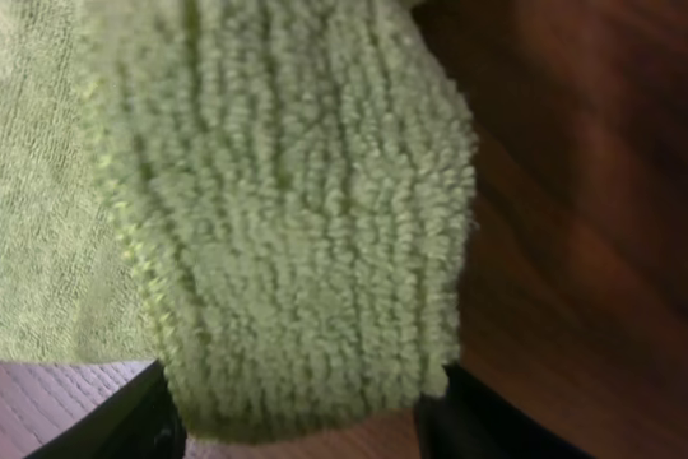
Vertically, in the gripper's view, how far is the green cloth @ (182,180) from the jaws' center line? Roughly is fine. Answer: 49 mm up
Tell me whether the green cloth @ (182,180) sits left of the fingers. Return a boolean. Answer: true
